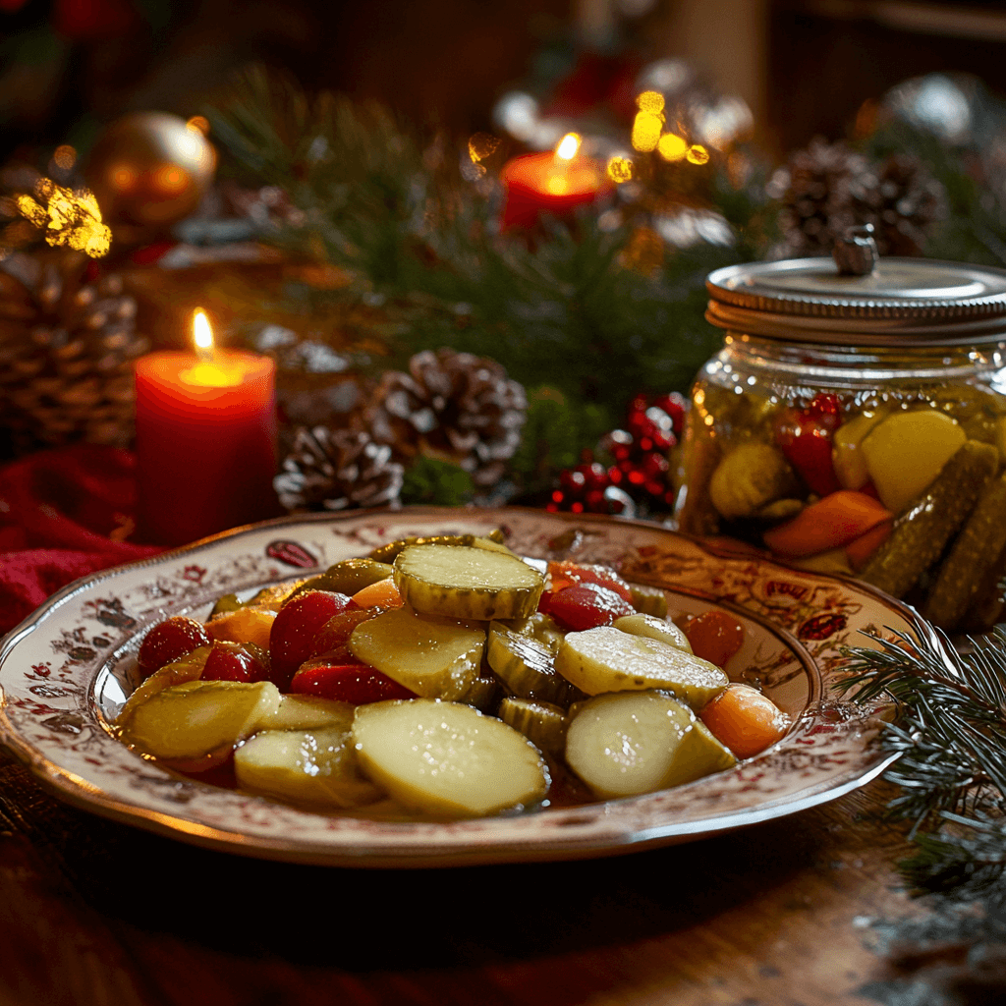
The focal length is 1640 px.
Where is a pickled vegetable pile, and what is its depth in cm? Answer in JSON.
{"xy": [448, 683], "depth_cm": 40.5}
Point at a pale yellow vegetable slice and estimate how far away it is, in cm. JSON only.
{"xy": [448, 757], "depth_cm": 38.5}
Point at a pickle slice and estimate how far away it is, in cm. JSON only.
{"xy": [636, 666], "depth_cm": 40.6}
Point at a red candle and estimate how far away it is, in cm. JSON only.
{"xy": [204, 441], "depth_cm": 56.7}
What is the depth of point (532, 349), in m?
0.677
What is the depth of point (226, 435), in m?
0.570
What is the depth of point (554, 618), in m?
0.447
